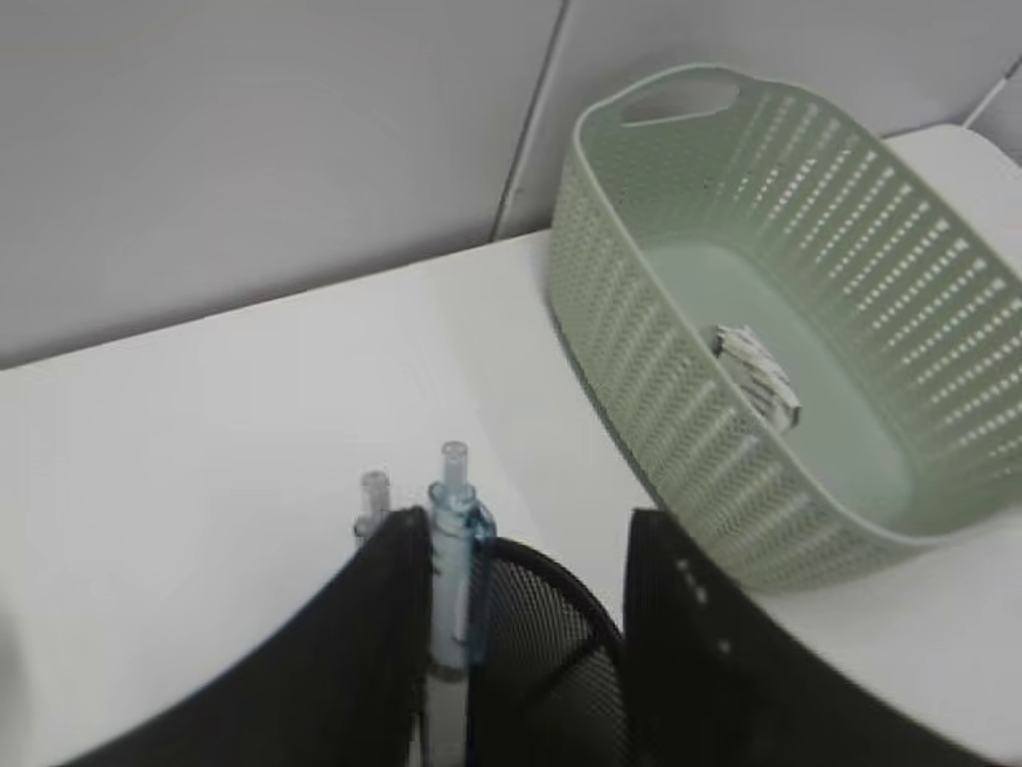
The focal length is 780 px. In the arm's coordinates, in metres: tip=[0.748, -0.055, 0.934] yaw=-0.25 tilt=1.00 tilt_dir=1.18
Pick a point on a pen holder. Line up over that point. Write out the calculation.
Pen holder: at (543, 673)
Spot straight below the gripper: (403, 742)
Gap right in the image ~ 0.024 m
Gap up in the image ~ 0.004 m
Image right, in the arm's axes = (cos(yaw), sin(yaw)) = (cos(-0.25), sin(-0.25)) = (0.969, -0.247)
Image up, in the arm's axes = (-sin(yaw), cos(yaw)) = (0.247, 0.969)
Move = gap right * image right + gap up * image up = 0.024 * (0.969, -0.247) + 0.004 * (0.247, 0.969) = (0.024, -0.002) m
Target = tip + move = (0.748, -0.055) + (0.024, -0.002) = (0.772, -0.057) m
Length of the move = sqrt(0.024**2 + (-0.002)**2) = 0.024 m
Lined up before moving (within 0.02 m)? 0.024 >= 0.02, so no
